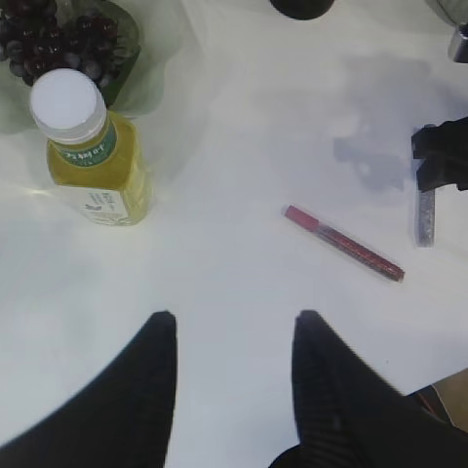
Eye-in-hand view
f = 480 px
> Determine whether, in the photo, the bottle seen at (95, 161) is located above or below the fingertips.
Above
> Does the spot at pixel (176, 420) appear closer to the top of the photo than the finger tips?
Nope
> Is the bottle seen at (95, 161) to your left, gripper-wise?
Yep
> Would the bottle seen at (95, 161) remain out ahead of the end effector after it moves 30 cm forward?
Nope
